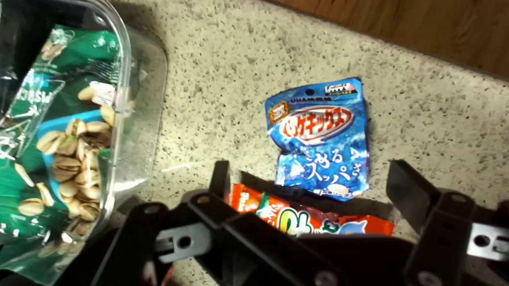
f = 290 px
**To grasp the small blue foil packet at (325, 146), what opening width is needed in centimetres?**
7.0

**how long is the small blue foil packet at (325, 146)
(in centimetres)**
10.0

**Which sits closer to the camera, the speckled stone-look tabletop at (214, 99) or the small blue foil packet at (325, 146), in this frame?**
small blue foil packet

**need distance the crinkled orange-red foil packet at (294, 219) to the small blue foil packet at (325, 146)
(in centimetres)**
6.9

